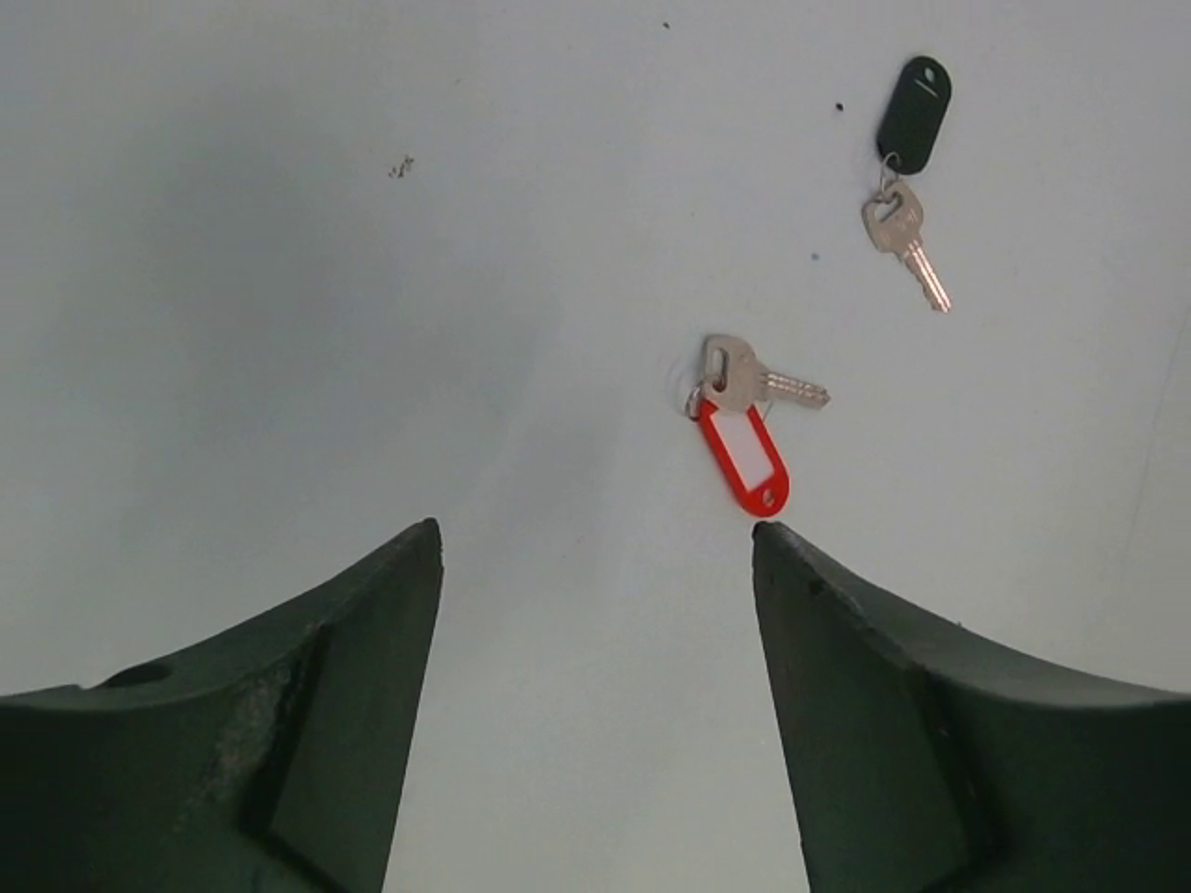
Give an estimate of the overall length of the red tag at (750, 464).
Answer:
1.5 in
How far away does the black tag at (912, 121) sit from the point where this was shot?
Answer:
10.6 in
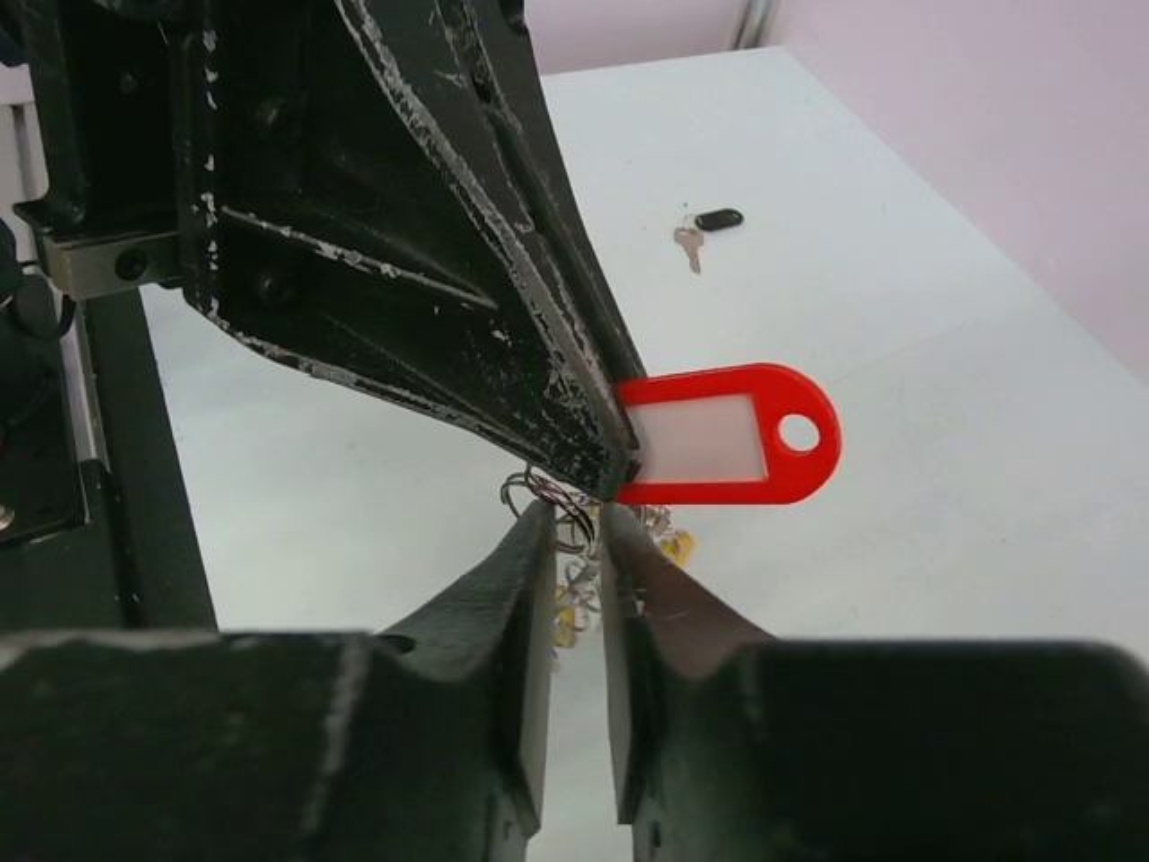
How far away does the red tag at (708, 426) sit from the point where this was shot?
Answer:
4.4 in
